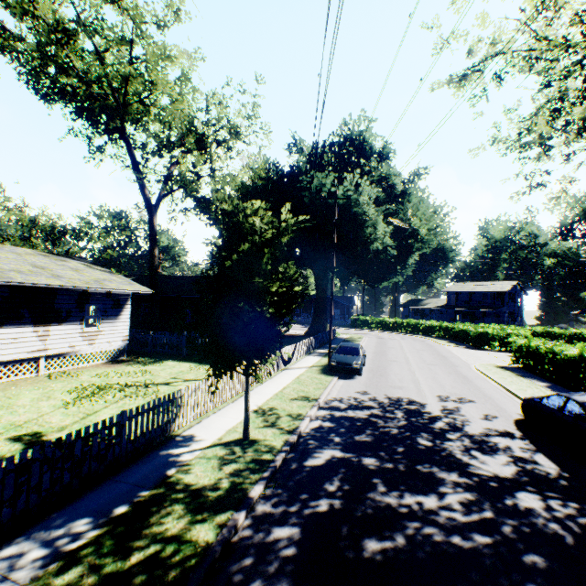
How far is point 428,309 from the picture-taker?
62938 millimetres

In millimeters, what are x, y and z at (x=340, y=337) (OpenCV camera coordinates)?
(6030, 5679, 37469)

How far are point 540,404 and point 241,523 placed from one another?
10.7 meters

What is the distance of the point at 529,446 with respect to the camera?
359 inches

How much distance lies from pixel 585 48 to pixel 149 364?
27342 mm

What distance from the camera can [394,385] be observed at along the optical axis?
50.9 ft

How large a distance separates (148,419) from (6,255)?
1438cm

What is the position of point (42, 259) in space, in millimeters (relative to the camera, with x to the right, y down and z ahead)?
(-14690, -1960, 17188)

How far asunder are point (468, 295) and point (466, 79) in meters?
48.0

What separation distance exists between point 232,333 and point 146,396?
6.44 meters

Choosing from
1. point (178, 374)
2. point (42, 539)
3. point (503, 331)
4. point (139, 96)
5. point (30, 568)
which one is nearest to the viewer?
point (30, 568)

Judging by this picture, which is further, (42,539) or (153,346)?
(153,346)

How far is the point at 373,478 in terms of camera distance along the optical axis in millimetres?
7047

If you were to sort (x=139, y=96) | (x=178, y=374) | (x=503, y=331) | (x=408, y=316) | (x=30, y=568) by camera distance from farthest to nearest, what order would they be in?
(x=408, y=316) → (x=503, y=331) → (x=139, y=96) → (x=178, y=374) → (x=30, y=568)

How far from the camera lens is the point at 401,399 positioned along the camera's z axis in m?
13.2

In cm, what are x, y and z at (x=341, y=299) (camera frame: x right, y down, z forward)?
(1195, 168, 7150)

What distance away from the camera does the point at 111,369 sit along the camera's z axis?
16.4m

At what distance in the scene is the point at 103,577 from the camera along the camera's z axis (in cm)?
417

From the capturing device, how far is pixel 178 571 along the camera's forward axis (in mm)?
4301

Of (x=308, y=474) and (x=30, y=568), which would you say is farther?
(x=308, y=474)

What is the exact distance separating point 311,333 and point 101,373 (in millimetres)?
25822

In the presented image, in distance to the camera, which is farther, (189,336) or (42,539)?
(189,336)

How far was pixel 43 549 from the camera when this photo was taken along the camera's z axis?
458 centimetres
